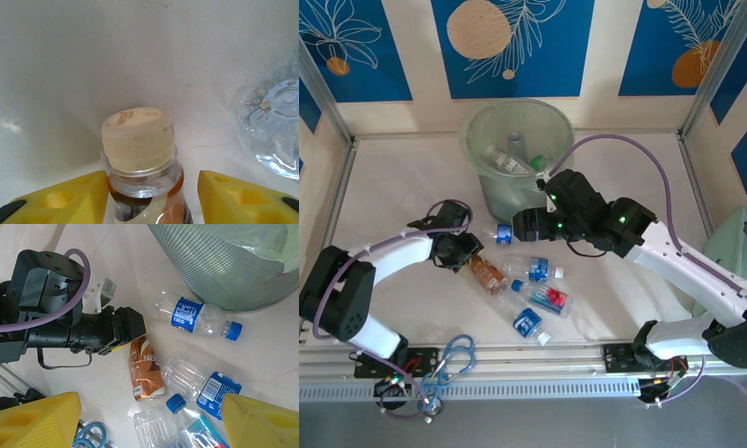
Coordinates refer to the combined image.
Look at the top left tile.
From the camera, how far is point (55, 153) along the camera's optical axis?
8.9cm

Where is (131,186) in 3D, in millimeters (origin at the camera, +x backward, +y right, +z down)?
(-75, -7, 31)

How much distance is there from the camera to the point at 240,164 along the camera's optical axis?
0.15 metres

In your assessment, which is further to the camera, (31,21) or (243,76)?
(243,76)

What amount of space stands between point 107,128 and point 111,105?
1.8cm

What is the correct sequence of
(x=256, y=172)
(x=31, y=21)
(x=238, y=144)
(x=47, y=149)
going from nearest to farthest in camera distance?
(x=31, y=21), (x=47, y=149), (x=238, y=144), (x=256, y=172)

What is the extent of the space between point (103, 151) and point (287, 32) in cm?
13.6

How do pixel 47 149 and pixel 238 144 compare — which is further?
pixel 238 144

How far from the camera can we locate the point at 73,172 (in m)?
0.10

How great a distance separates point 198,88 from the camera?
0.11 metres

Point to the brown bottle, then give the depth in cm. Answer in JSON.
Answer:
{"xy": [140, 154], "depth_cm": 7.0}

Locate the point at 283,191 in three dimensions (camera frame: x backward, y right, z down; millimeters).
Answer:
(-208, 154, 91)

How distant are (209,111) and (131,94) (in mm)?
54

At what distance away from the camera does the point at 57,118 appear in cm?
8.3

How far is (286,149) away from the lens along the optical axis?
84 millimetres

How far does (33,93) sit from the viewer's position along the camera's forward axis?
75 mm

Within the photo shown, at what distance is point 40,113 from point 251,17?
0.391 feet

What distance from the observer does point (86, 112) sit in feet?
0.29
